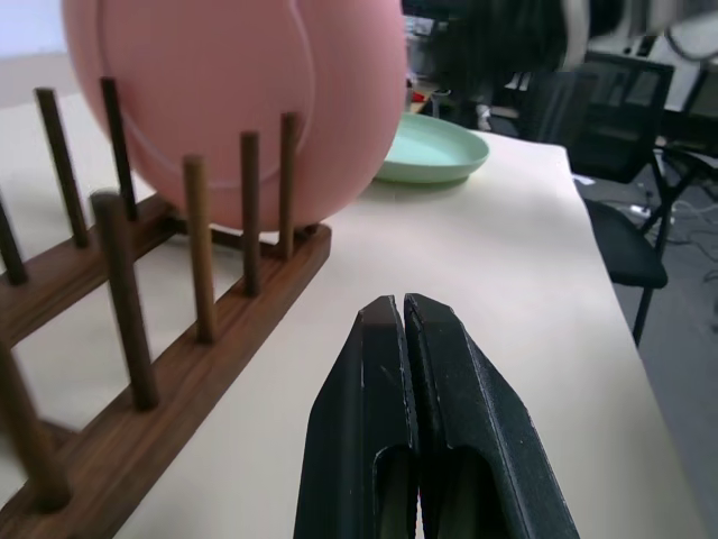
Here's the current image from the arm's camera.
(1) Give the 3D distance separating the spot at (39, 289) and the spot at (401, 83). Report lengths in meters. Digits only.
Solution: 0.195
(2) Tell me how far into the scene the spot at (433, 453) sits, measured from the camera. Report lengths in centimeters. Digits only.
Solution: 6.1
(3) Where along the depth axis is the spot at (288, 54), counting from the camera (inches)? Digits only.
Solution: 7.8
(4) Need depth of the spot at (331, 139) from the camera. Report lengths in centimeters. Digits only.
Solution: 21.6
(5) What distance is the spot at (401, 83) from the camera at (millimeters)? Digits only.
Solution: 209
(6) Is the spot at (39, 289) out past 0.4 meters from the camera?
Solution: No
